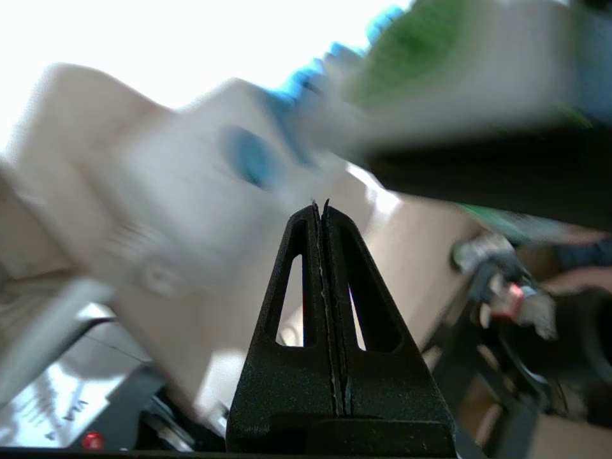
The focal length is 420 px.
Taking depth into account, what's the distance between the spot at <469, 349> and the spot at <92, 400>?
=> 513mm
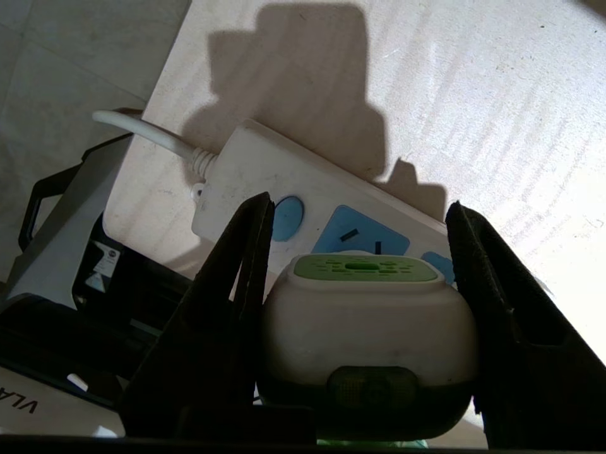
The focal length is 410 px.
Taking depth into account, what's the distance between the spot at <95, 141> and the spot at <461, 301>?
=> 1064mm
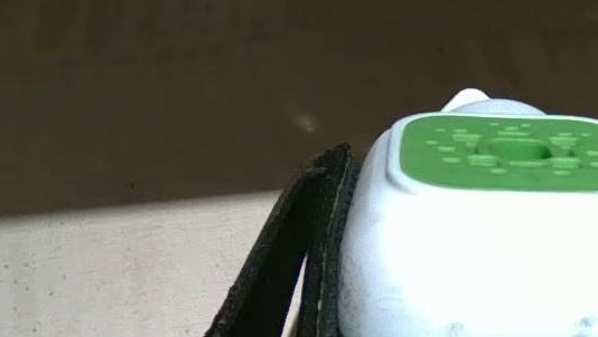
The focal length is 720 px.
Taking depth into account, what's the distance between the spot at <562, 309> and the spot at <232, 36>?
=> 170mm
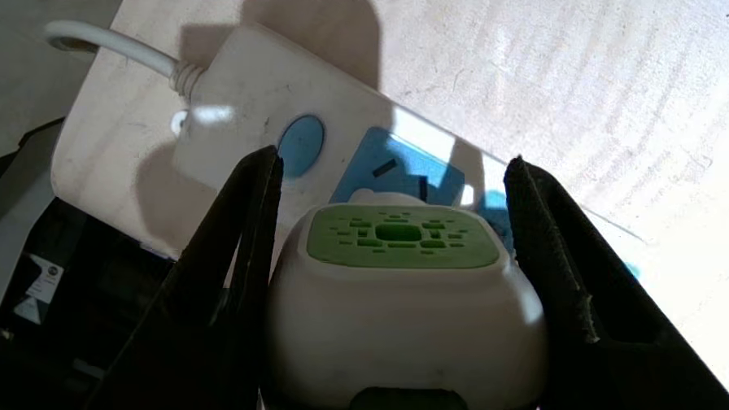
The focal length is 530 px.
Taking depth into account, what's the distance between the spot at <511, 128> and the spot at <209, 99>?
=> 108mm
